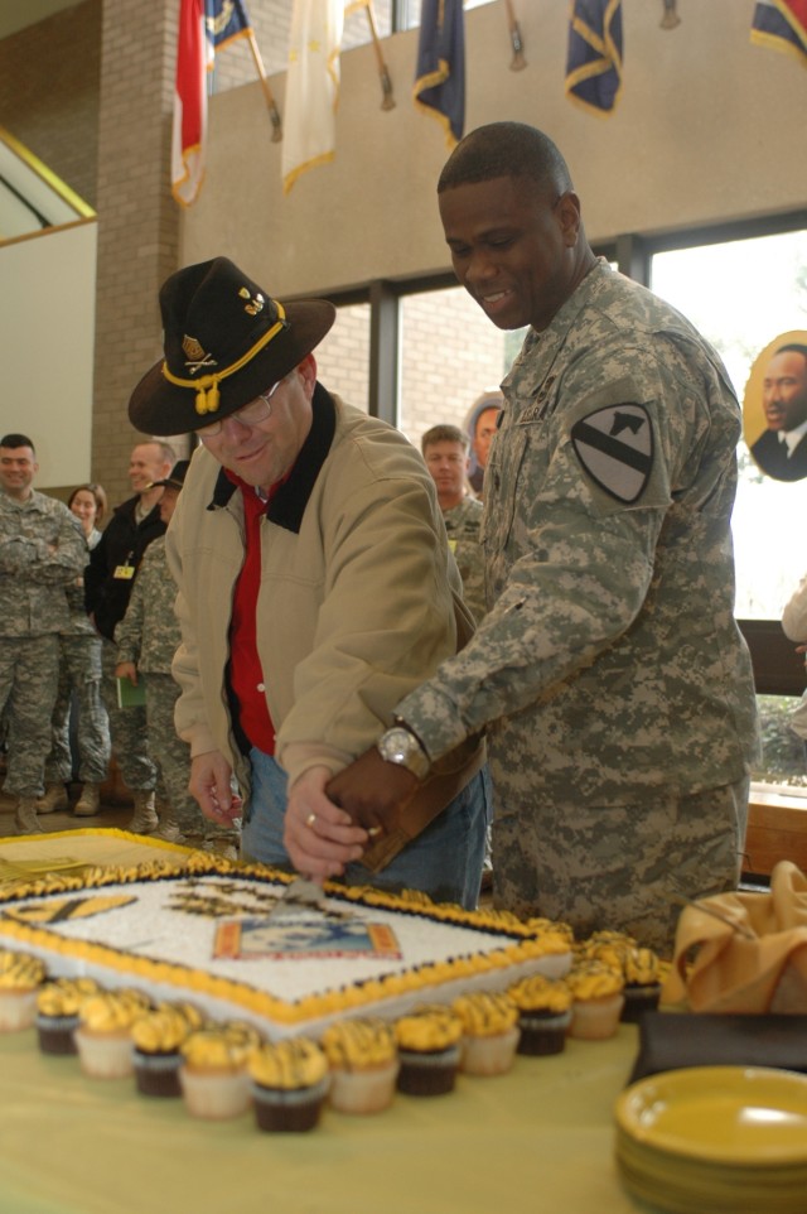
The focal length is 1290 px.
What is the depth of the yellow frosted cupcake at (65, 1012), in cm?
116.8
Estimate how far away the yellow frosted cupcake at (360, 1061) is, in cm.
102.9
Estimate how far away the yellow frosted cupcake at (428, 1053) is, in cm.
107.1
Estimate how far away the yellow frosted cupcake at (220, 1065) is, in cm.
102.1
